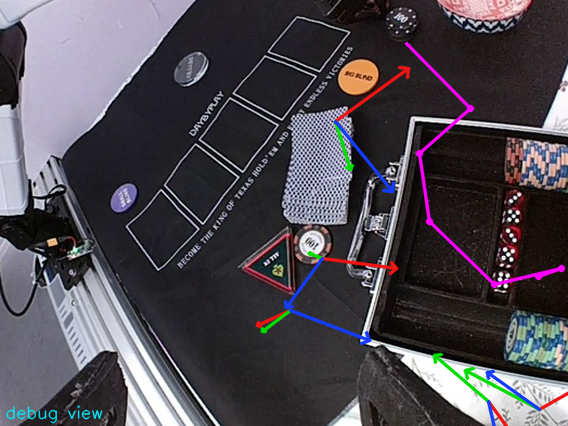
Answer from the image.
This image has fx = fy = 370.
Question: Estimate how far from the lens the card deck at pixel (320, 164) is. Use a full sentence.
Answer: The camera sees the card deck at pixel (320, 164) at a depth of 35.1 centimeters.

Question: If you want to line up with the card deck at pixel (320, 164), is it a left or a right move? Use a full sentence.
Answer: The side of the gripper that the card deck at pixel (320, 164) is on is the right.

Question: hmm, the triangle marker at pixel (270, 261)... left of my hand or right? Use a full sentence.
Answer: For alignment with the triangle marker at pixel (270, 261), the direction of travel is right.

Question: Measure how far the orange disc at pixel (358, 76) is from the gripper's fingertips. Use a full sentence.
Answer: Measured from the fingertips, the orange disc at pixel (358, 76) is 37.1 centimeters away.

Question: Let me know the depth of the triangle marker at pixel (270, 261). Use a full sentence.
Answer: The triangle marker at pixel (270, 261) sits 36.7 centimeters from the camera.

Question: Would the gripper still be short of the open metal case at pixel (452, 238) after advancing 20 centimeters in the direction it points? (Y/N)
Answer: N.

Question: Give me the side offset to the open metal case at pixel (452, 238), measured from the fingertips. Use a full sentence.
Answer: The TCP must translate sideways to align with the open metal case at pixel (452, 238), by 18.4 centimeters right.

